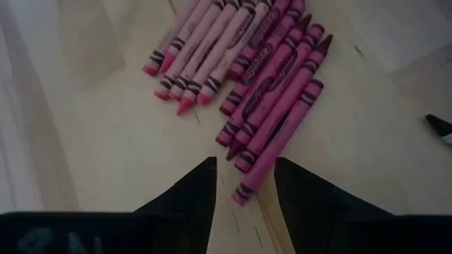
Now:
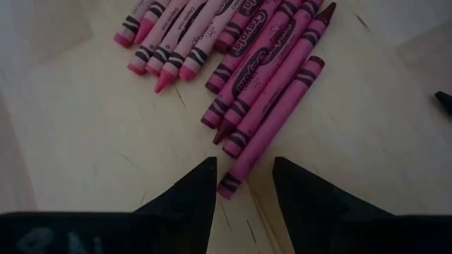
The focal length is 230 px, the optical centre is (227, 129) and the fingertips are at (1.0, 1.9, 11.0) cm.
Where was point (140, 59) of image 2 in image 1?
[164, 87]
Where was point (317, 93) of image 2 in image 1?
[317, 113]
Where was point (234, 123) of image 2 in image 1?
[244, 142]
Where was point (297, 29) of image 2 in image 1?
[299, 60]
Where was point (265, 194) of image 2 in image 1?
[271, 204]
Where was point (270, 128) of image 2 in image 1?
[275, 147]
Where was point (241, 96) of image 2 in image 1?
[250, 119]
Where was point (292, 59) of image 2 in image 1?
[294, 86]
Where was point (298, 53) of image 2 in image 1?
[299, 80]
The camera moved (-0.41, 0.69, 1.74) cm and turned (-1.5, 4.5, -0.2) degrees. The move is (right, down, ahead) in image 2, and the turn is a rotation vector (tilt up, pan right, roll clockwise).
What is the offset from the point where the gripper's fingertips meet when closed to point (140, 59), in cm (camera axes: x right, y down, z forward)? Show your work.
Same point in image 1: (164, 87)
Lens distortion: small
Without the rotation = (164, 87) rotated by (1.5, -4.5, 0.2) degrees = (144, 79)
Shift in y = 79 - 59 = 20 px
Pixels from centre = 79 - 129 = -50 px
Depth = (focal length · move down - pixels from centre · move ahead) / shift = (230 · 0.69 - (-50) · 1.74) / 20 = (158.7 - (-87)) / 20 = 245.7 / 20 = 12.3 cm
Right of the camera = (x - centre x) · depth / focal length = (140 - 227) · 12.3 / 230 = -4.7 cm
Down from the camera = (y - centre y) · depth / focal length = (59 - 129) · 12.3 / 230 = -3.7 cm
Offset = (right, down, depth) - fingertips = (-4.7, -3.7, 12.3) - (1.0, 1.9, 11.0) = (-5.7, -5.6, 1.3) cm
Between the fingers? no
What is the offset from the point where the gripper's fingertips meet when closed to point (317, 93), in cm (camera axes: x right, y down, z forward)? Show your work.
Same point in image 1: (317, 113)
Lens distortion: small
Without the rotation = (317, 113) rotated by (1.5, -4.5, 0.2) degrees = (297, 108)
Shift in x = 297 - 317 = -20 px
Pixels from centre = 297 - 227 = 70 px
Depth = (focal length · move right - pixels from centre · move ahead) / shift = (230 · (-0.41) - 70 · 1.74) / (-20) = (-94.3 - 121.8) / (-20) = -216.1 / (-20) = 10.8 cm
Right of the camera = (x - centre x) · depth / focal length = (317 - 227) · 10.8 / 230 = 4.2 cm
Down from the camera = (y - centre y) · depth / focal length = (93 - 129) · 10.8 / 230 = -1.7 cm
Offset = (right, down, depth) - fingertips = (4.2, -1.7, 10.8) - (1.0, 1.9, 11.0) = (3.2, -3.6, -0.2) cm
Between the fingers? no
